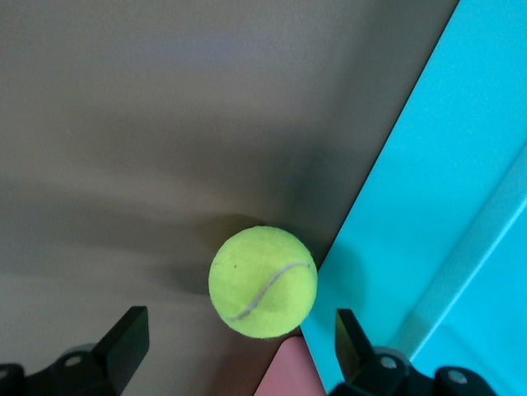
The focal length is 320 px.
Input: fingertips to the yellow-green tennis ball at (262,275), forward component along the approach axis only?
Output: around 7 millimeters
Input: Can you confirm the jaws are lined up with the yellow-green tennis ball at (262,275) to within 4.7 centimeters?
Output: yep
